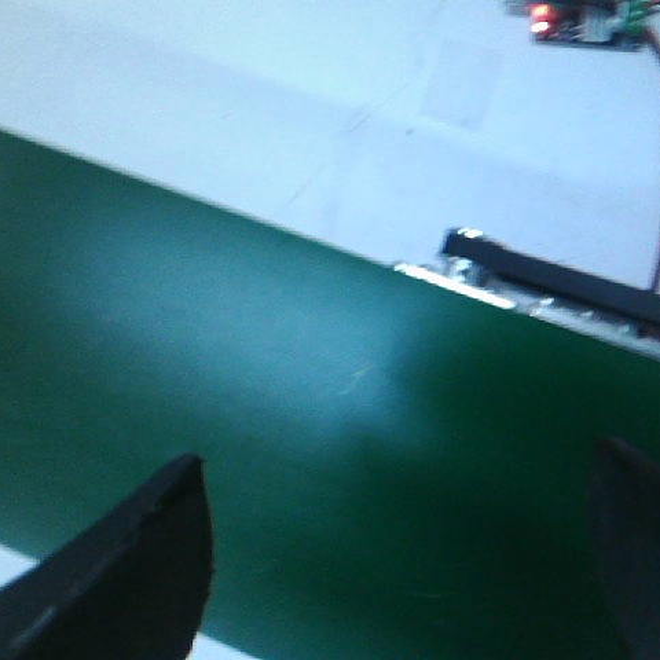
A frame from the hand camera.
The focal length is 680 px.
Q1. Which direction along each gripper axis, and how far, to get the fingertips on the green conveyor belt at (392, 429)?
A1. 0.3 centimetres left, 5.0 centimetres down and 11.0 centimetres forward.

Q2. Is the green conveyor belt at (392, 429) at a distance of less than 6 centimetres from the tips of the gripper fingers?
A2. No.

